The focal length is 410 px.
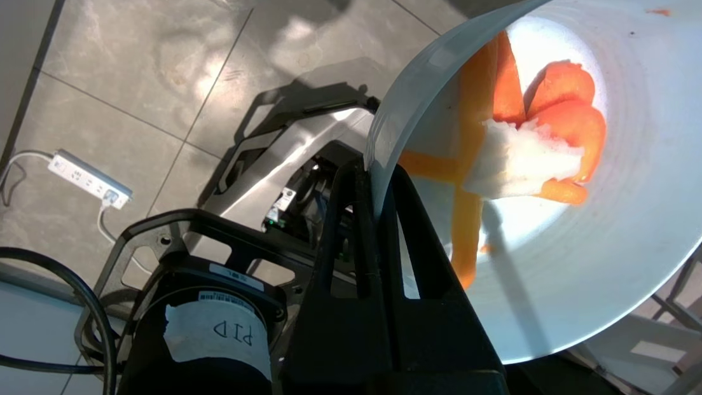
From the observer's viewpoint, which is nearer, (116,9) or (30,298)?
(116,9)

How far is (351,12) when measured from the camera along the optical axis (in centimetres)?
103.1

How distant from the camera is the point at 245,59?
40.91 inches

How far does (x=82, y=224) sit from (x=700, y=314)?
2284 mm

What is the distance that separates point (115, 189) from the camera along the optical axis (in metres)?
1.116

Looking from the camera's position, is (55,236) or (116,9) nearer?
(116,9)

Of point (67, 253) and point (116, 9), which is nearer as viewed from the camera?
point (116, 9)

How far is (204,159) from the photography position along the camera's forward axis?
3.770 feet

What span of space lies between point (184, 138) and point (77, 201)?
366 millimetres

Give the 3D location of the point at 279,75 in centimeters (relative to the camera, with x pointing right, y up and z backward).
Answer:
(-18.8, 31.8, -107.4)

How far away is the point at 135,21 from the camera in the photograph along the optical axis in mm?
954

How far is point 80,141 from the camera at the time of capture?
1066 millimetres

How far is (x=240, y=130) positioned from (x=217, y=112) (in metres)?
0.074

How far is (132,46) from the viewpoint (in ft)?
3.211

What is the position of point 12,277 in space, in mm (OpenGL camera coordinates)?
(-1035, -245, -1225)

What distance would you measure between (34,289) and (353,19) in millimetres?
1249

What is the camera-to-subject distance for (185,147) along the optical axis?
1.123 meters

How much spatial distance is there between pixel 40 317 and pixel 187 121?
29.02 inches

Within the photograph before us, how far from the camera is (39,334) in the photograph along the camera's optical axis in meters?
1.127

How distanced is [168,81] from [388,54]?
0.571m

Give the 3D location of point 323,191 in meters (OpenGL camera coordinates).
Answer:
(-0.069, 0.015, -1.005)
